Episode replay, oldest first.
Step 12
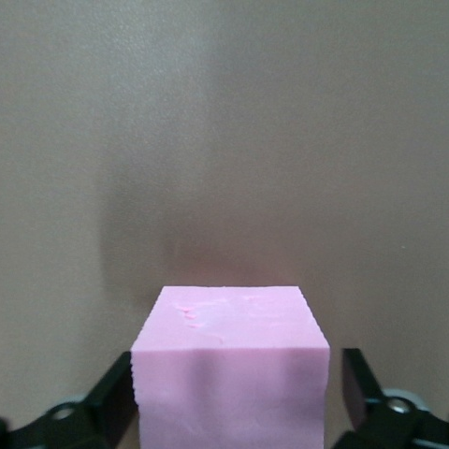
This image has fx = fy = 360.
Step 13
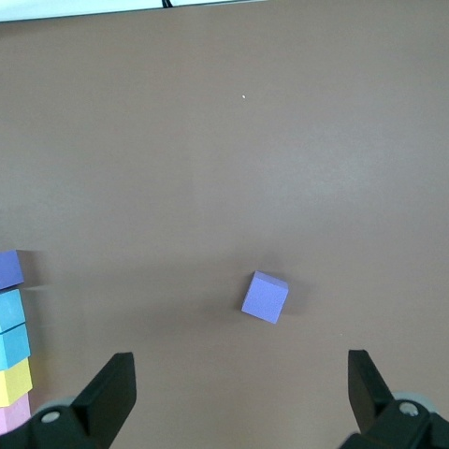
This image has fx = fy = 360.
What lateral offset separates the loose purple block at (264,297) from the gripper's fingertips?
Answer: 1.2 cm right
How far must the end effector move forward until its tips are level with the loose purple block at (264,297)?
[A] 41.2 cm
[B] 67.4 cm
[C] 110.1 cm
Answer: [A]
